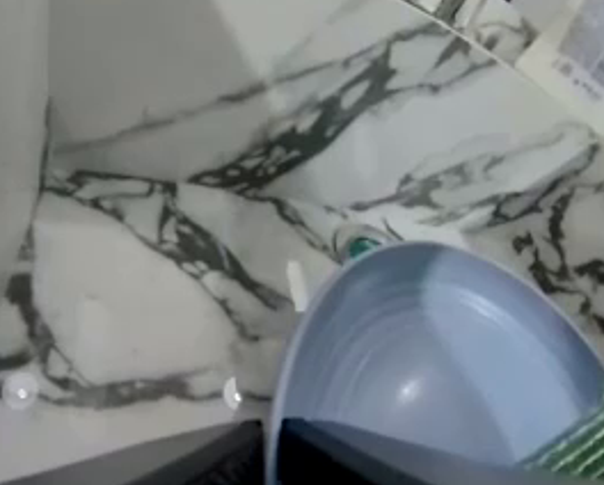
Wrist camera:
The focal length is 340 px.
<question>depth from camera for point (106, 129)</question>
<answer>15.4 cm</answer>
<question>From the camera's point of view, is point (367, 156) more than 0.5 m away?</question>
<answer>no</answer>
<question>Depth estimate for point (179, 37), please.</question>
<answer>13.2 cm</answer>
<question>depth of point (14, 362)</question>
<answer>9.4 cm</answer>
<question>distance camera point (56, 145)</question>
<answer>15.1 cm</answer>
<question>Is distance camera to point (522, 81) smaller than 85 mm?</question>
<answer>no</answer>
